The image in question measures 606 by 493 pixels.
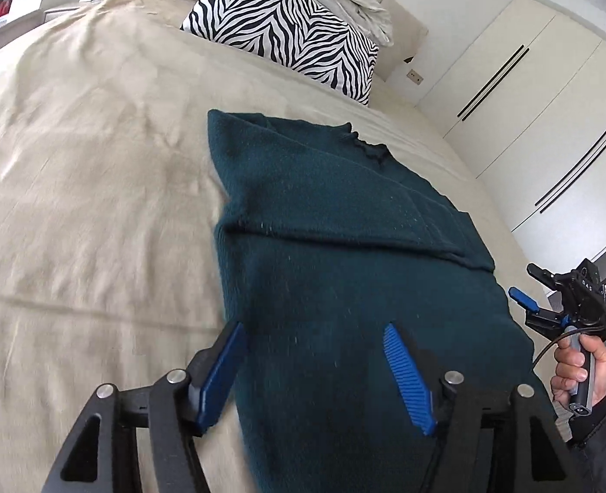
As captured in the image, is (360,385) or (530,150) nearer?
(360,385)

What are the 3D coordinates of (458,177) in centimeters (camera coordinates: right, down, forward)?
(49.9, -22.6, 73.6)

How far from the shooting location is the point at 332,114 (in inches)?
18.15

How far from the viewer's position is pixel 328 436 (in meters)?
0.122

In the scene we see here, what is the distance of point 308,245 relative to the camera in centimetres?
21.0

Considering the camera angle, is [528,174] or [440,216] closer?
[440,216]

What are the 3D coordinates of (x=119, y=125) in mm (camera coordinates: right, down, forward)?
(-165, -108, 179)

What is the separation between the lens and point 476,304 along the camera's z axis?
29.7 centimetres

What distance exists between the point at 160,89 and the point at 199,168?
15.5 centimetres

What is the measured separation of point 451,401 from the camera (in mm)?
59

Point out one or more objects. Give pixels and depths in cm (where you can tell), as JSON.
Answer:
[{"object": "beige bed", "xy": [74, 213]}, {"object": "zebra-striped pillow", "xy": [286, 31], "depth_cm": 53.4}, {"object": "dark teal knitted sweater", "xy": [356, 257], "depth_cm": 23.1}]

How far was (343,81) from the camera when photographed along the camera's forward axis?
0.655m

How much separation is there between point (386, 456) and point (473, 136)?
2225 millimetres

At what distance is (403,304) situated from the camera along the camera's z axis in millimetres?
223

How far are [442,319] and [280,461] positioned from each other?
0.211 meters

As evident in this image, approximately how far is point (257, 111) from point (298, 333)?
0.279 meters

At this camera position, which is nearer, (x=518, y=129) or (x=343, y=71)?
(x=343, y=71)

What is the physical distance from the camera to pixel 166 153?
192 mm
